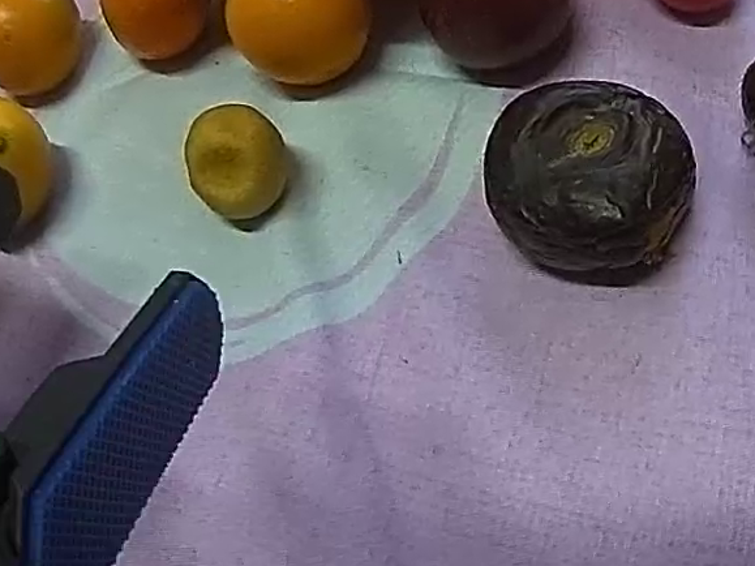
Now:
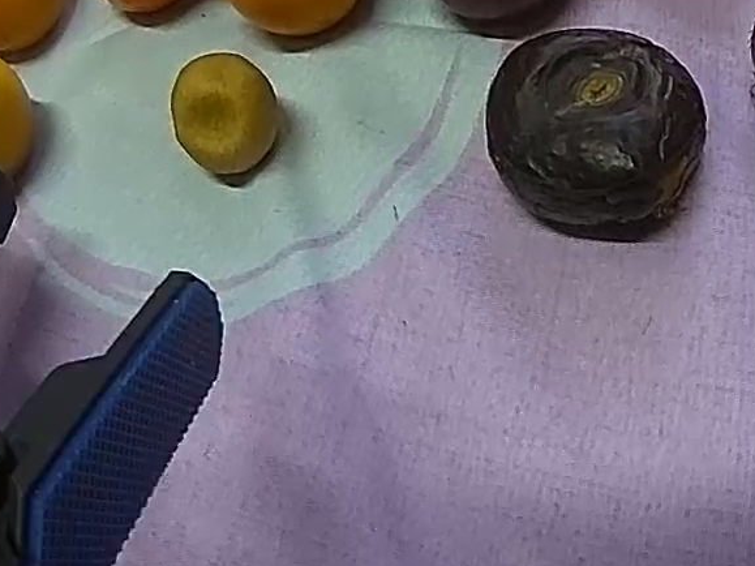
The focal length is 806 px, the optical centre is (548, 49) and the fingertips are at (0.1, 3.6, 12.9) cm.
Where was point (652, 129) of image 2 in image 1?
[640, 181]
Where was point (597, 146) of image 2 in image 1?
[587, 197]
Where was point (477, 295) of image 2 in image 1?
[475, 336]
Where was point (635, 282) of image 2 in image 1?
[625, 323]
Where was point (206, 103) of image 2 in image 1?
[218, 153]
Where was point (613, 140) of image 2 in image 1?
[602, 191]
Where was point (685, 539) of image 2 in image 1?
out of view
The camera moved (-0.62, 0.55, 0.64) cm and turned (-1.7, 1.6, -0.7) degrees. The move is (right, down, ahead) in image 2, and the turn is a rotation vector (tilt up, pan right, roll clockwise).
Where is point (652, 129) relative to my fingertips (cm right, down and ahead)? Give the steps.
Match in image 1: (640, 181)
Lens distortion: small
Corrected for the turn = (640, 181) rotated by (1.7, -1.6, 0.7) degrees = (615, 157)
Disparity in x = 615 - 652 = -37 px
Pixels from centre = 615 - 548 = 67 px
Depth = (focal length × move right - pixels from centre × move ahead) / disparity = (806 × (-0.62) - 67 × 0.64) / (-37) = (-499.72 - 42.88) / (-37) = -542.6 / (-37) = 14.7 cm
Right of the camera = (x - centre x) × depth / focal length = (652 - 548) × 14.7 / 806 = 1.9 cm
Down from the camera = (y - centre y) × depth / focal length = (129 - 49) × 14.7 / 806 = 1.5 cm
From the fingertips = (right, down, depth) - fingertips = (1.9, 1.5, 14.7) - (0.1, 3.6, 12.9) = (1.8, -2.1, 1.8) cm
Between the fingers? no
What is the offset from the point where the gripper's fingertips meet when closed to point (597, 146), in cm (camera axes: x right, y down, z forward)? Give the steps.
Match in image 1: (587, 197)
Lens distortion: small
Corrected for the turn = (587, 197) rotated by (1.7, -1.6, 0.7) degrees = (563, 173)
Disparity in x = 563 - 597 = -34 px
Pixels from centre = 563 - 548 = 15 px
Depth = (focal length × move right - pixels from centre × move ahead) / disparity = (806 × (-0.62) - 15 × 0.64) / (-34) = (-499.72 - 9.6) / (-34) = -509.32 / (-34) = 15.0 cm
Right of the camera = (x - centre x) × depth / focal length = (597 - 548) × 15.0 / 806 = 0.9 cm
Down from the camera = (y - centre y) × depth / focal length = (146 - 49) × 15.0 / 806 = 1.8 cm
From the fingertips = (right, down, depth) - fingertips = (0.9, 1.8, 15.0) - (0.1, 3.6, 12.9) = (0.8, -1.8, 2.1) cm
Between the fingers? no
